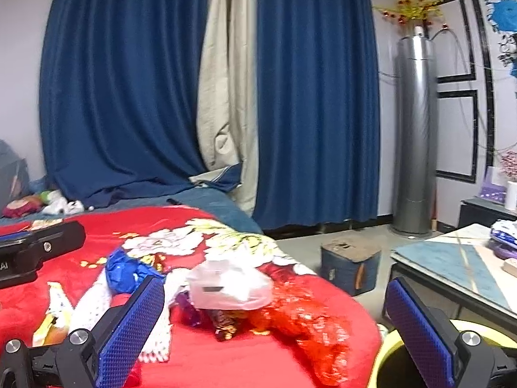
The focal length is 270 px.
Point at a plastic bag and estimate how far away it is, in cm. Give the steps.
Pixel: (221, 284)
Opposite edges: (188, 284), (272, 284)
Size in the image = 272 - 188 = 84 px
Real size: about 8.2 cm
Distance = focal length * real size / size in the image = 270 * 8.2 / 84 = 26.4 cm
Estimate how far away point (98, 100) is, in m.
1.397
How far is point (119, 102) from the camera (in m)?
1.497
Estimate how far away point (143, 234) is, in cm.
57.2
